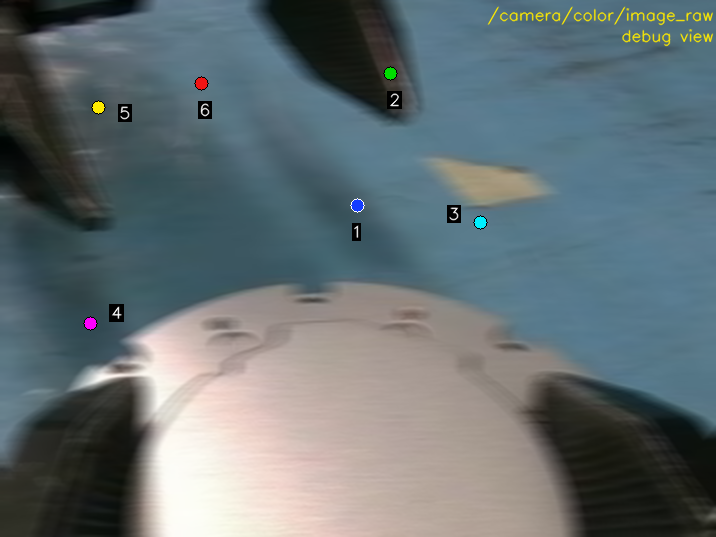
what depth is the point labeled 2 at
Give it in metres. ~0.157m.
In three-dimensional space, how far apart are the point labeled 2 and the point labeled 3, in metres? ~0.066m.
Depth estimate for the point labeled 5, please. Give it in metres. ~0.243m.
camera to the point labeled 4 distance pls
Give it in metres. ~0.165m.
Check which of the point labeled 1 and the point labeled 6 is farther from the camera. The point labeled 6.
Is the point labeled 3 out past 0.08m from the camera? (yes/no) Yes.
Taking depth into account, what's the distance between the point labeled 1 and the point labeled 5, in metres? ~0.099m.
